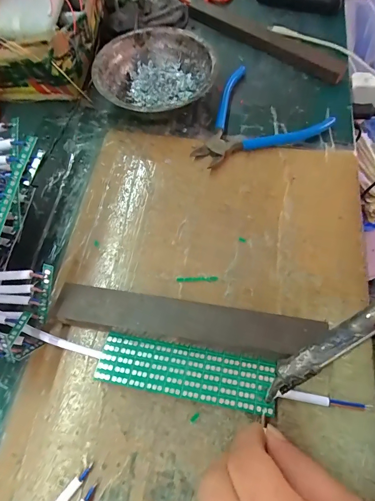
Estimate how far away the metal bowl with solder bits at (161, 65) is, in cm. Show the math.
Edges: (91, 68), (215, 68)
True size ≈ 13.4 cm
Apparent size = 215 − 91 = 124 px
Focal length ≈ 330 px
Depth = focal length × true size / apparent size = 330 × 13.4 / 124 = 35.7 cm
